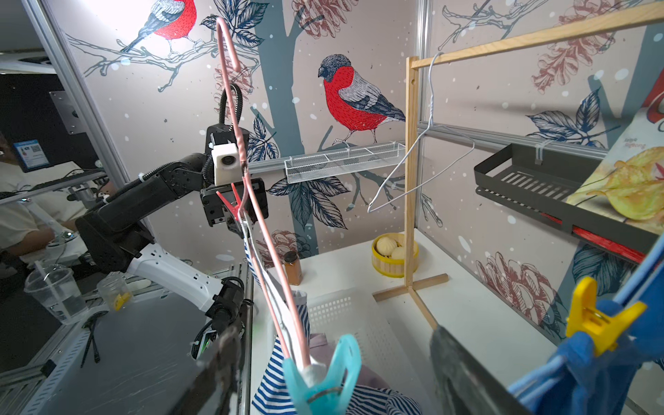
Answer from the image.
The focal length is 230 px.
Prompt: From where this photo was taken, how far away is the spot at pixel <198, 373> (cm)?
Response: 7 cm.

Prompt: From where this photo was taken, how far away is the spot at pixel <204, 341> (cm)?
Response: 64 cm.

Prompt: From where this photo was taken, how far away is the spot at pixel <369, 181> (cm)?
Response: 97 cm.

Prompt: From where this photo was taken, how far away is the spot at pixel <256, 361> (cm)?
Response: 59 cm.

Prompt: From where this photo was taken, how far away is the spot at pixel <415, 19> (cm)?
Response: 79 cm.

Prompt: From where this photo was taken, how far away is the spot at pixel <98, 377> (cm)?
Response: 59 cm.

